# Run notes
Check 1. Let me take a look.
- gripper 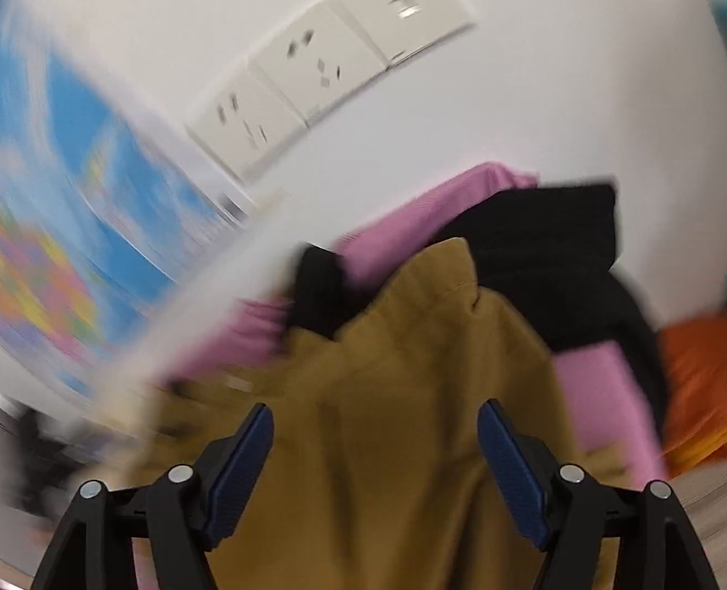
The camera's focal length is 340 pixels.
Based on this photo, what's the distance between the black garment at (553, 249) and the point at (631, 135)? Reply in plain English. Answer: Somewhere around 18.9 cm.
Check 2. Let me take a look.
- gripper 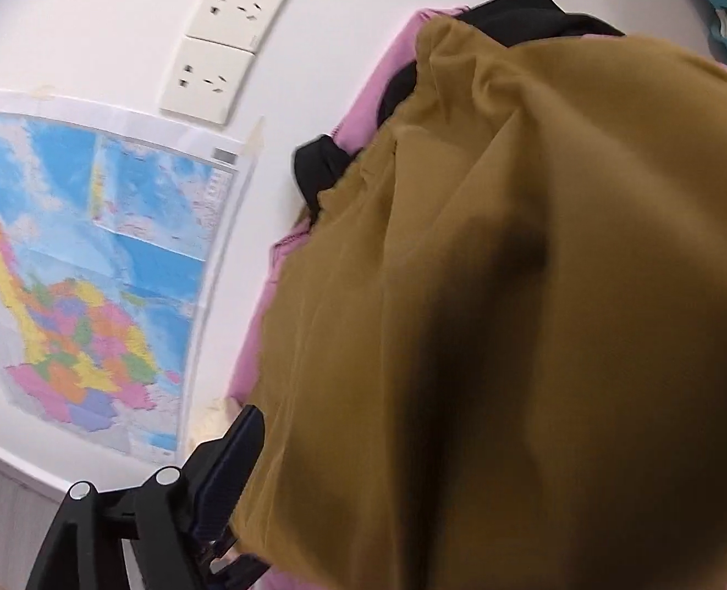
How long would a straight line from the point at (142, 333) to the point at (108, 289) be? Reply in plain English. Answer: roughly 10.0 cm
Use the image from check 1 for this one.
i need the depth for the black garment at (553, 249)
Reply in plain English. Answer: 22.5 cm, roughly.
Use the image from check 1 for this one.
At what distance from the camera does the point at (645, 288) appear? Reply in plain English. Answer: Maybe 36.9 cm.
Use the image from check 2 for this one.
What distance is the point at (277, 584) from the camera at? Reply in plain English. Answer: It's roughly 27.1 cm from the lens.
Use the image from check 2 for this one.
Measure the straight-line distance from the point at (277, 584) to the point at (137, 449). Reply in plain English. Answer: Best guess: 72.0 cm.
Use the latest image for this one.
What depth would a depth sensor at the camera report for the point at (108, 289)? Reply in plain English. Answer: Depth: 40.7 cm.
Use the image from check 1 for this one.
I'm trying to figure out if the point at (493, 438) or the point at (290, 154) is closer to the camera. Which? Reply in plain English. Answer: The point at (493, 438) is in front.
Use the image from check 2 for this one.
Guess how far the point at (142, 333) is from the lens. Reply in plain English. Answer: Roughly 47.0 cm.
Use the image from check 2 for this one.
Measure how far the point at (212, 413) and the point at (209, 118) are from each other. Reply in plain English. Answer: About 45.3 cm.
